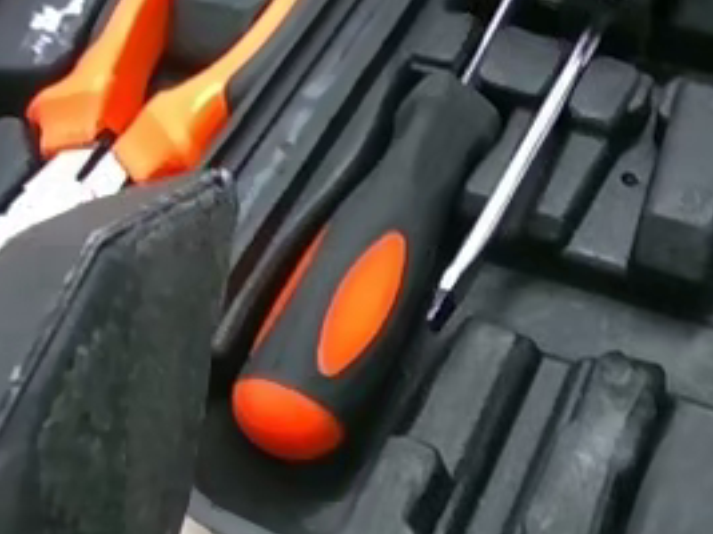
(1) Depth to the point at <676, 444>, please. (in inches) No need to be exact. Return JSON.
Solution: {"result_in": 8}
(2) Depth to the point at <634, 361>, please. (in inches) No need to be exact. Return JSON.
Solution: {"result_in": 8}
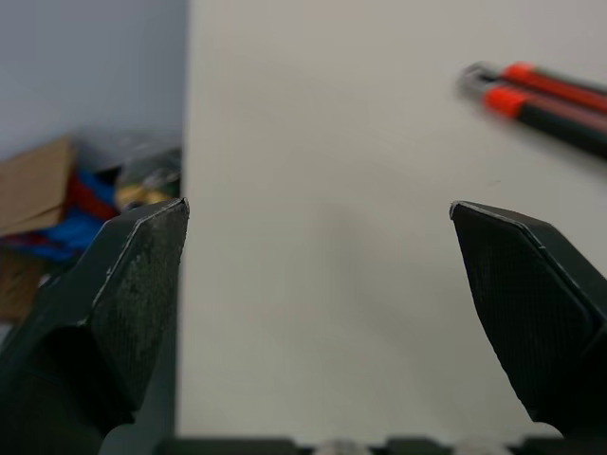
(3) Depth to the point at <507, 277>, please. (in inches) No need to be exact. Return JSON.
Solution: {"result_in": 3}
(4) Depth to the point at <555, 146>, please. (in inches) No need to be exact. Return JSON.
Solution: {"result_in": 8}
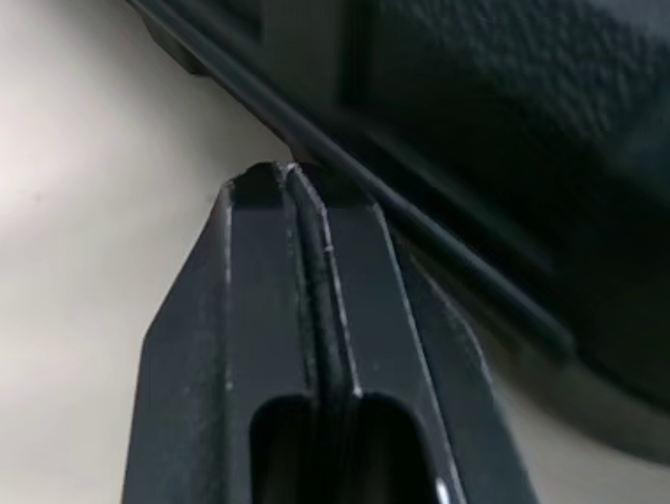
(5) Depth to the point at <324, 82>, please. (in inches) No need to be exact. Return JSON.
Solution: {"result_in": 3}
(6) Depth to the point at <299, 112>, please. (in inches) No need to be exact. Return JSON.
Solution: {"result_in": 4}
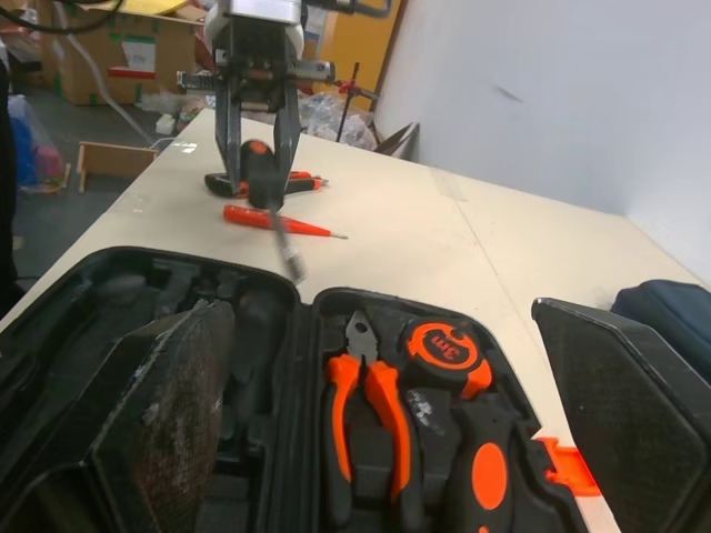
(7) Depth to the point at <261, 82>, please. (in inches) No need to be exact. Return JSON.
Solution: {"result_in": 11}
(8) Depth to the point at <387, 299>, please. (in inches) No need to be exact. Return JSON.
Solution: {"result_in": 13}
